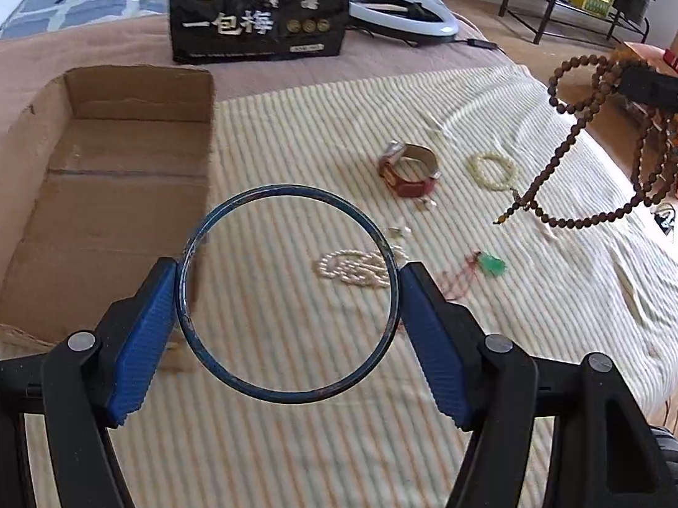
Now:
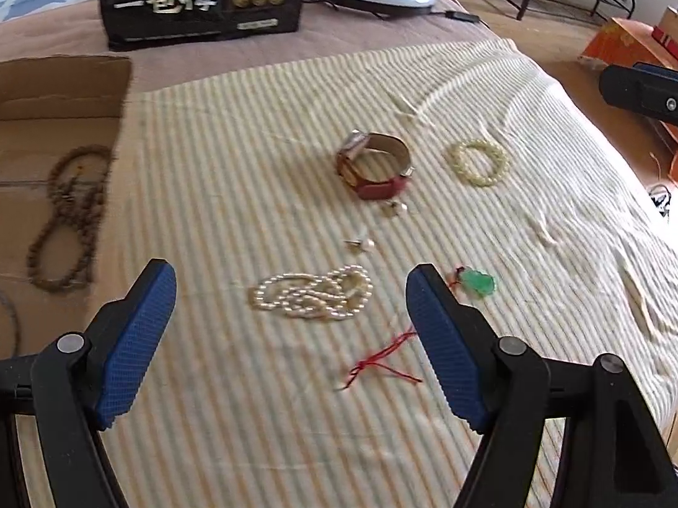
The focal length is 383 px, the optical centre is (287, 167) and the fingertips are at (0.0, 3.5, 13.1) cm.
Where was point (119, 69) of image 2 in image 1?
[199, 80]
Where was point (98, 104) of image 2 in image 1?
[174, 109]
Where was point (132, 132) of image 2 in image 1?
[209, 135]
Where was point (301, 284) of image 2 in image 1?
[354, 259]
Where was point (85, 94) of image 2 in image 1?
[162, 100]
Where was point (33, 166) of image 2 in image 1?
[115, 159]
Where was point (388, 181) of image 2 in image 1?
[420, 182]
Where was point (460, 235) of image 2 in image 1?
[477, 227]
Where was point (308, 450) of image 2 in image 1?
[361, 389]
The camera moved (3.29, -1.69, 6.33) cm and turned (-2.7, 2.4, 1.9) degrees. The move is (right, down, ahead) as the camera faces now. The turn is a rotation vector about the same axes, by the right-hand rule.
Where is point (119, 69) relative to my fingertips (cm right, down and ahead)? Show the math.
In image 1: (199, 80)
Lens distortion: too large to triangulate
Estimated depth ≈ 27.5 cm
Right of the camera ≈ -13.2 cm
Down from the camera ≈ -7.8 cm
From the fingertips = (right, down, depth) - fingertips = (-13.2, -7.8, 27.5) - (0.0, 3.5, 13.1) = (-13.2, -11.3, 14.4) cm
Between the fingers? no
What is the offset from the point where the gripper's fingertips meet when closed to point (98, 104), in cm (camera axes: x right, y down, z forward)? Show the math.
In image 1: (174, 109)
Lens distortion: too large to triangulate
Estimated depth ≈ 29.6 cm
Right of the camera ≈ -16.1 cm
Down from the camera ≈ -5.4 cm
From the fingertips = (right, down, depth) - fingertips = (-16.1, -5.4, 29.6) - (0.0, 3.5, 13.1) = (-16.1, -8.9, 16.5) cm
Between the fingers? no
